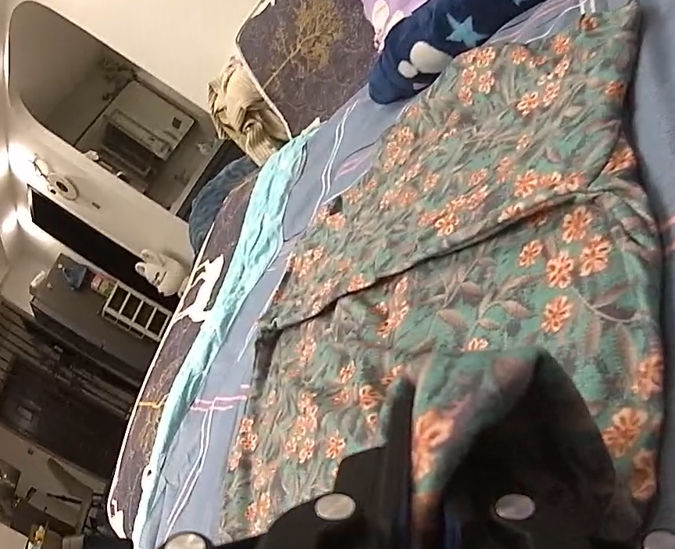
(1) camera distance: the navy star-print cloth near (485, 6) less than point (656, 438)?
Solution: Nope
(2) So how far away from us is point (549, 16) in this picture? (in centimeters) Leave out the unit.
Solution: 37
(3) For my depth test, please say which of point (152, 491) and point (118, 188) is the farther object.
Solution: point (118, 188)
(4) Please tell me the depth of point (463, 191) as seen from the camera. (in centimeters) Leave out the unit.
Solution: 33
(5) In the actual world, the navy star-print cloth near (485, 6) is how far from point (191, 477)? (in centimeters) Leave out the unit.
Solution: 67
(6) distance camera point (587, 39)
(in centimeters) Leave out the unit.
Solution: 27
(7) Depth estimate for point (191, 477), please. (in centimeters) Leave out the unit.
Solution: 57
